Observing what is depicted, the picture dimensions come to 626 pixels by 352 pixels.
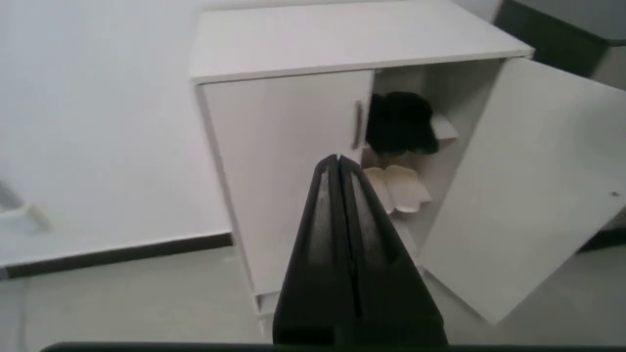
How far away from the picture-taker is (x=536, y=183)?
0.643 meters

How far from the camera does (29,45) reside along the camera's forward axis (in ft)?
2.247

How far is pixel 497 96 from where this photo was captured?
0.630m

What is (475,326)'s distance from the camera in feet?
3.596

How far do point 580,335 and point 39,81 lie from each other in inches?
69.27

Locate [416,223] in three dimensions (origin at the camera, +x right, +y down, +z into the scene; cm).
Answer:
(36.4, 15.0, 109.6)

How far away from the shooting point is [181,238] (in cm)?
120.4

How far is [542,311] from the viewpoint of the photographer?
44.47 inches

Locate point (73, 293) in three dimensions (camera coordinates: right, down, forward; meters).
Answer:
(-0.858, 0.414, 1.150)

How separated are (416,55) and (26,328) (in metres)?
1.442

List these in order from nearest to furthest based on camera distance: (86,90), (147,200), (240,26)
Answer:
(240,26)
(86,90)
(147,200)

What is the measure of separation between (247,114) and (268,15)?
0.870 feet

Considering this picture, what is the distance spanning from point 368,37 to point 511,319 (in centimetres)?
108.9

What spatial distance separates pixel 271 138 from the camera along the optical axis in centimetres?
57.4

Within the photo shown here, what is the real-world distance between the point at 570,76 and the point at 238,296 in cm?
111.3

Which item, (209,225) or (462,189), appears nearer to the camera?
(462,189)

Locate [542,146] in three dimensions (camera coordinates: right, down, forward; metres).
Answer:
(0.444, -0.064, 0.604)

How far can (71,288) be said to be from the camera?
1.160 m

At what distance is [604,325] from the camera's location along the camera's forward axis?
1100 millimetres

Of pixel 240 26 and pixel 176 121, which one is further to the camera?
pixel 176 121

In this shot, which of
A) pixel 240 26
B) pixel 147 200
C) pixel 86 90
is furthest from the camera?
pixel 147 200

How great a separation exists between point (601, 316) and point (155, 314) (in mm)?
1576

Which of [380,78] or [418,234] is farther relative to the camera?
[418,234]
